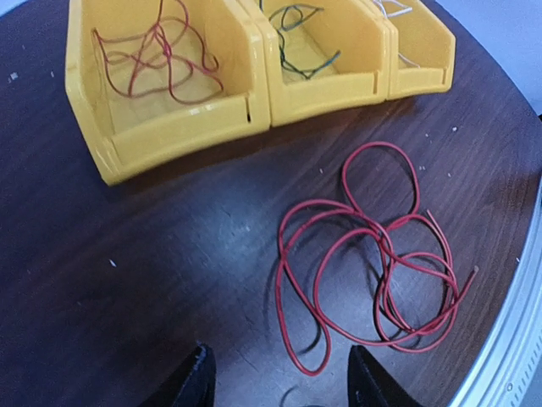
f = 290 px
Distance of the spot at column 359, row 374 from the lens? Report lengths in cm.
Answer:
7.8
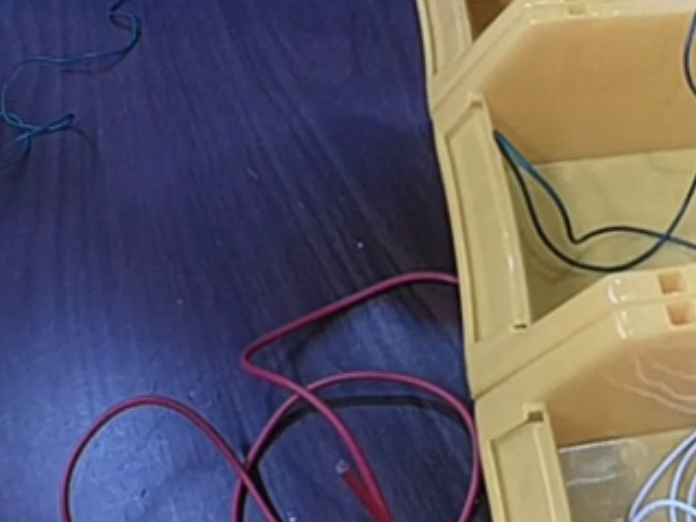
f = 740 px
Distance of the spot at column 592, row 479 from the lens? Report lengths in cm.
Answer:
22.4
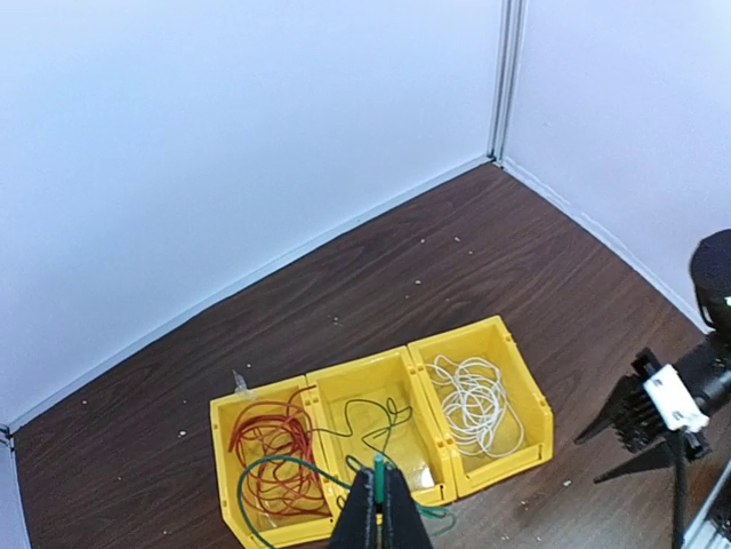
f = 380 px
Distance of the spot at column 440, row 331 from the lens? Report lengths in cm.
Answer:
53.3
